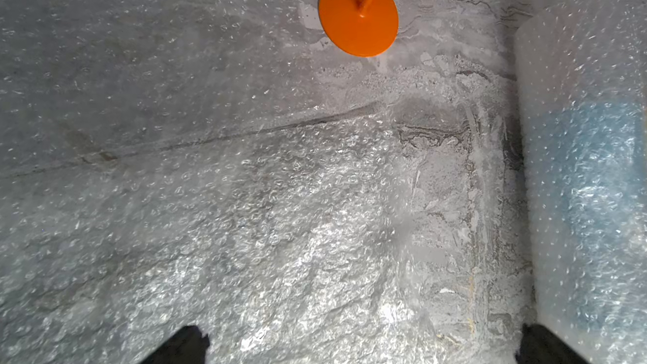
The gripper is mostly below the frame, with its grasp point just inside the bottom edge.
* **the bubble-wrap sheet located at x=604, y=276 ahead of fingertips along the gripper's axis (inches):** 4.8
* **end effector lateral offset to the bubble-wrap sheet located at x=604, y=276 (inches; count right as positive):** 7.0
